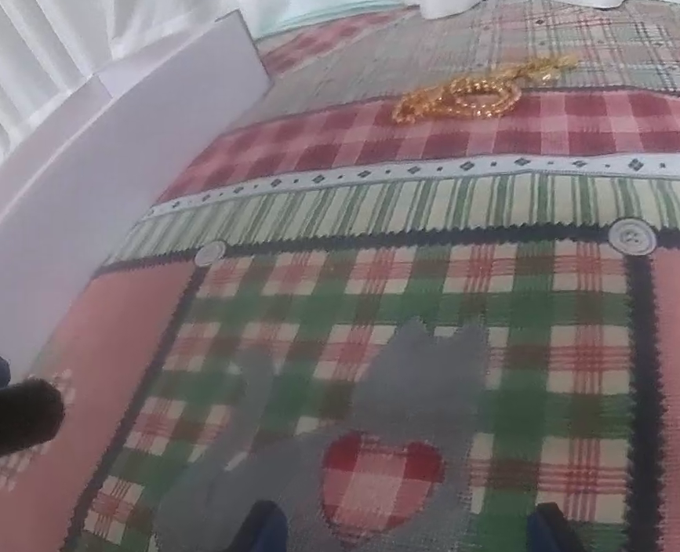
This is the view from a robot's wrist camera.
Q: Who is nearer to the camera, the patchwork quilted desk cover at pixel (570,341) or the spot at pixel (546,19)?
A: The patchwork quilted desk cover at pixel (570,341).
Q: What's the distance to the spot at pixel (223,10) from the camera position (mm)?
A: About 680 millimetres.
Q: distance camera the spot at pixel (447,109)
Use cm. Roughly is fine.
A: About 32 centimetres.
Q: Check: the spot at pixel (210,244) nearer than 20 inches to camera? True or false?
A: True.
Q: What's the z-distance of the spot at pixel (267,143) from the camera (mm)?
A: About 387 millimetres.
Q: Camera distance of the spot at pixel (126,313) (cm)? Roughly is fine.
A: About 31 centimetres.
